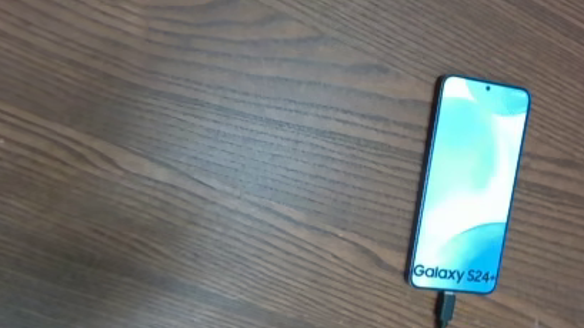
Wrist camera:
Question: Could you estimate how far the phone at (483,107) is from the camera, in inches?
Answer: Approx. 13 in.

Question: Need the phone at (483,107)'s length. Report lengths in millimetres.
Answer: Approx. 155 mm.

